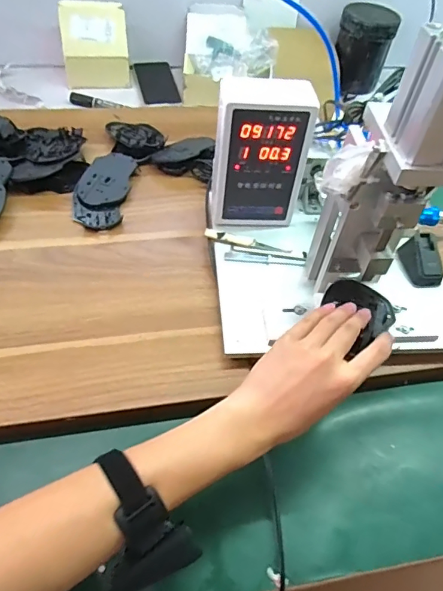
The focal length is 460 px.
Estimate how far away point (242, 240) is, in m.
0.610
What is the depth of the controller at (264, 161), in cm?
59.5
